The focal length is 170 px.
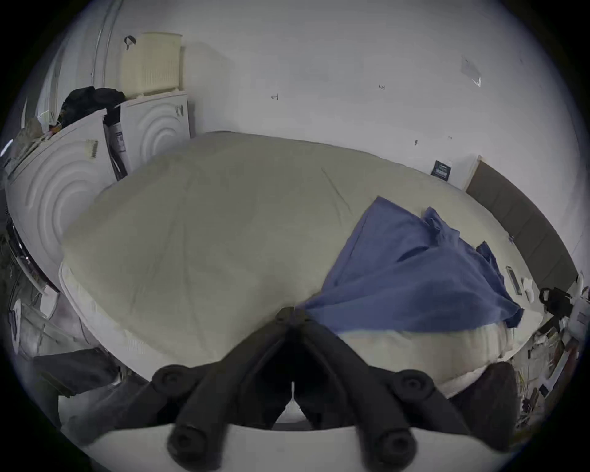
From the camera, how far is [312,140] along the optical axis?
102.3cm

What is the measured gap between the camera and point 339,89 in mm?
779

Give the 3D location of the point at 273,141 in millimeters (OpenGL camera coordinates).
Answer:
(-123, 525, -864)

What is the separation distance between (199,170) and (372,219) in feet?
1.778

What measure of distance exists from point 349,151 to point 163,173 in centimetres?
94.9

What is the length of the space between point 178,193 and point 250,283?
342 millimetres

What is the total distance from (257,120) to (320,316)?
1196 mm

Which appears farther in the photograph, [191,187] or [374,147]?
[374,147]

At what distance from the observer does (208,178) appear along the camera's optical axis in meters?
0.462

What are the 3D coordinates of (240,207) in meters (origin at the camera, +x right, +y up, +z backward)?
(-0.122, 0.064, -0.369)

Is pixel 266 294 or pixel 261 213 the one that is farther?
pixel 261 213

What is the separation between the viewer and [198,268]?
250 millimetres

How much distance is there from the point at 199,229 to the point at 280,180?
269 millimetres

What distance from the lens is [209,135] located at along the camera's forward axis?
2.978 feet

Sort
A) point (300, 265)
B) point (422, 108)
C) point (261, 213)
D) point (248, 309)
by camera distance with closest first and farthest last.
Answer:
point (248, 309)
point (300, 265)
point (261, 213)
point (422, 108)

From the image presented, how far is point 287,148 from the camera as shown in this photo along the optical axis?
769 millimetres

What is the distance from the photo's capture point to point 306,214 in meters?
0.378

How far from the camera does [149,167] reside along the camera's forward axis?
1.696 ft

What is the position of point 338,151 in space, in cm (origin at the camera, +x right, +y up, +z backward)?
(23.3, 46.6, -86.3)

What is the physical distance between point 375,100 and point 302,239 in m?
1.070

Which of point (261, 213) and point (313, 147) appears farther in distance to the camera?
point (313, 147)

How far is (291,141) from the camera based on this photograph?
0.913 meters

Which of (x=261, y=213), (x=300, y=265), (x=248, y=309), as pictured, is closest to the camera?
(x=248, y=309)
